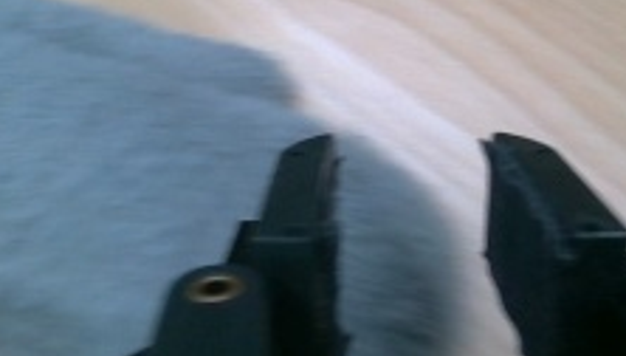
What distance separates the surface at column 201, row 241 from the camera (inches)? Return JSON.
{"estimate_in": 5.8}

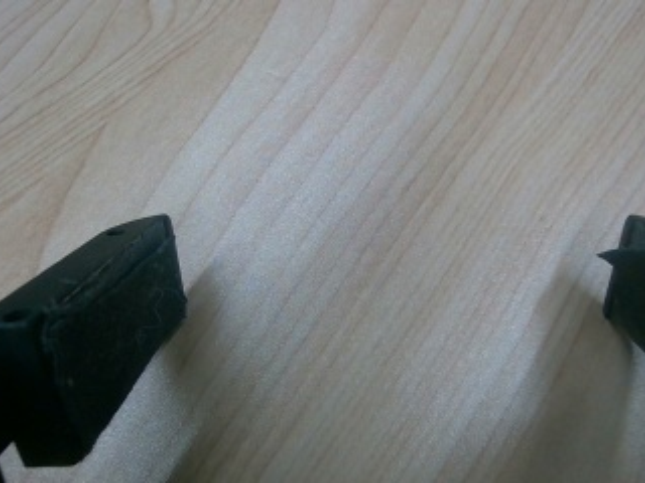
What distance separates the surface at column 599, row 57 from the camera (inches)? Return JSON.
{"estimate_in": 4.6}

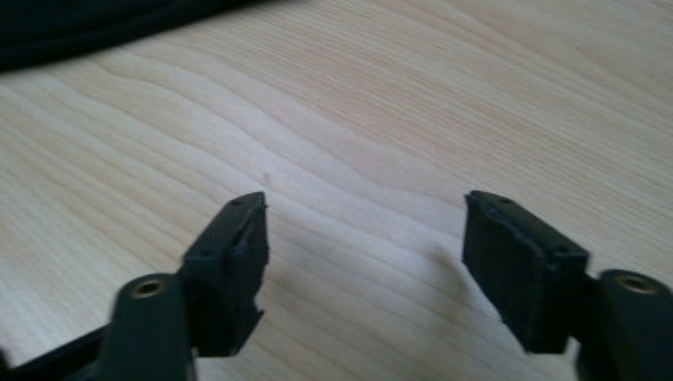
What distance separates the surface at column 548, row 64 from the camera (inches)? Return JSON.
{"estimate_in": 6.2}

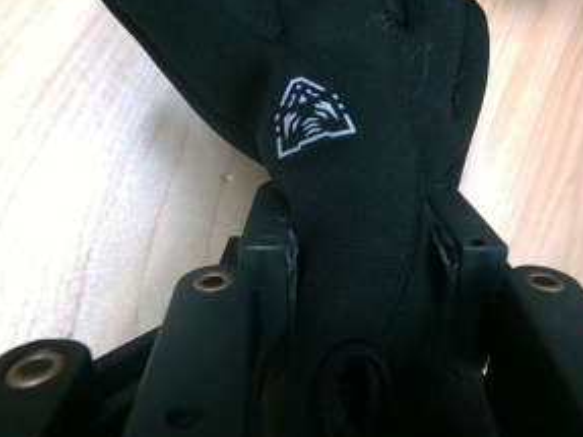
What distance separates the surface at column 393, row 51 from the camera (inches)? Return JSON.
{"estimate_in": 3.7}

